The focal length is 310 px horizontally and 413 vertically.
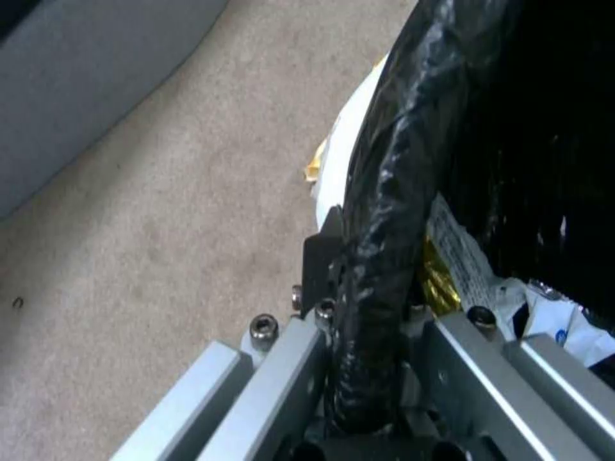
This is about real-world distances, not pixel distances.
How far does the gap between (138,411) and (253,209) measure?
0.263 meters

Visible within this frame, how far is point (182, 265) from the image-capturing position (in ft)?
1.565

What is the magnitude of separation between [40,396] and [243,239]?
0.330 m

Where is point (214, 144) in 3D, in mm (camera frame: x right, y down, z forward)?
(-160, -116, 544)

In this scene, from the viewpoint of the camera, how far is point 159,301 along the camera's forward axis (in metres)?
0.463

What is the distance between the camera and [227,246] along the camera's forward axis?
478 mm

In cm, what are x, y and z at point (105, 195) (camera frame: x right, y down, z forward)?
(-34.9, -4.8, 53.8)

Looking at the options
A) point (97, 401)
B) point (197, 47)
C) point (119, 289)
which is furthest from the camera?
point (197, 47)

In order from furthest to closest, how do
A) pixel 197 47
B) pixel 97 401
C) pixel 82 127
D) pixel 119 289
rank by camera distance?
pixel 197 47 > pixel 82 127 > pixel 119 289 > pixel 97 401

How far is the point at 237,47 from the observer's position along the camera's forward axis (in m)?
0.617

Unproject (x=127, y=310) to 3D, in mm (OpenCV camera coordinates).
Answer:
(-268, 87, 465)

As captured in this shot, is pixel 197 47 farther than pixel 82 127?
Yes

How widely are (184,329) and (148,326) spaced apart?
0.188 feet

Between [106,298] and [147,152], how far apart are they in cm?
20.3

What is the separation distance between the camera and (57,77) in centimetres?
47.3

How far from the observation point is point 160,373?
429mm

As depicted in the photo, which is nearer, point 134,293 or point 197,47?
point 134,293

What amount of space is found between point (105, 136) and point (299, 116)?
0.367 m

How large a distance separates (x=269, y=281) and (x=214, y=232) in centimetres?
11.2

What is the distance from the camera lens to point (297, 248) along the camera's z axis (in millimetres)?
464

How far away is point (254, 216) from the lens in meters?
0.488

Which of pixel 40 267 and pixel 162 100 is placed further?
pixel 162 100

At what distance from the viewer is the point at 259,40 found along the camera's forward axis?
615mm
